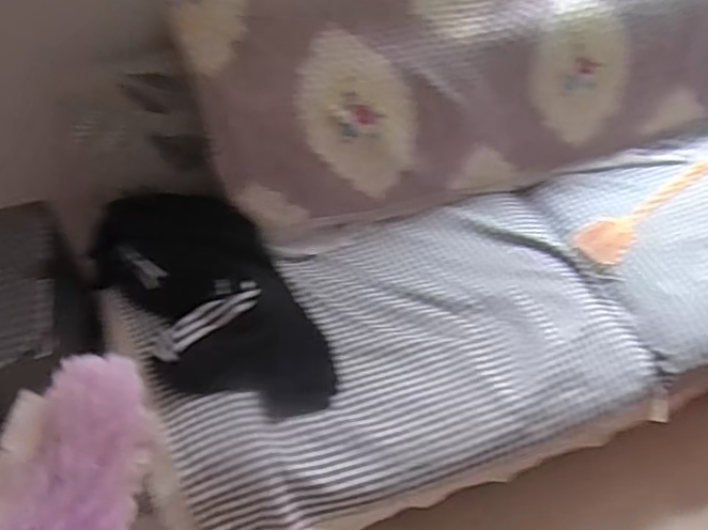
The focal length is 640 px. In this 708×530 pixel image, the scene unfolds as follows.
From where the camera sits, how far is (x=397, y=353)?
1.354 m

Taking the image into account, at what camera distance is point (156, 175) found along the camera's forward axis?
151.4 centimetres

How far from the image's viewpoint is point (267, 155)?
1492 millimetres

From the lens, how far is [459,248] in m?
1.549

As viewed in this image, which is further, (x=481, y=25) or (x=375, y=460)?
(x=481, y=25)

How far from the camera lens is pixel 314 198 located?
5.058 ft

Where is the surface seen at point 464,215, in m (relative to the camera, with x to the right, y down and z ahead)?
(0.283, -0.127, 1.635)

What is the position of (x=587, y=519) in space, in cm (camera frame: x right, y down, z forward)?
(50.8, 55.4, 138.9)

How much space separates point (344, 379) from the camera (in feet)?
4.238

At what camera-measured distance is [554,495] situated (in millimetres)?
1386

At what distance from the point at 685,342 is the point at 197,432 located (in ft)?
3.403

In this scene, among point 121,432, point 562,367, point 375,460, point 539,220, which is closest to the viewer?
point 121,432

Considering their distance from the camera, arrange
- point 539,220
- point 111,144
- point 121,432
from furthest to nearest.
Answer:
1. point 539,220
2. point 111,144
3. point 121,432

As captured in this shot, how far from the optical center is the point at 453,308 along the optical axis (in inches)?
56.07

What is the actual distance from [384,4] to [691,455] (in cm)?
127.6

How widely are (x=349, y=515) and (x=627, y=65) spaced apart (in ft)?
4.346

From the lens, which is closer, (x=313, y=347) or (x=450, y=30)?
(x=313, y=347)

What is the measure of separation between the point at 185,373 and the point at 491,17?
109.3 cm

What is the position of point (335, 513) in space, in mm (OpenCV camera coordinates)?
(-34, 449, 1153)

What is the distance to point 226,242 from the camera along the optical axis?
1.368m

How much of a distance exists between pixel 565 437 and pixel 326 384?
49.5cm

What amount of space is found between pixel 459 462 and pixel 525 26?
41.30 inches

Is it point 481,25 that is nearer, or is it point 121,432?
point 121,432
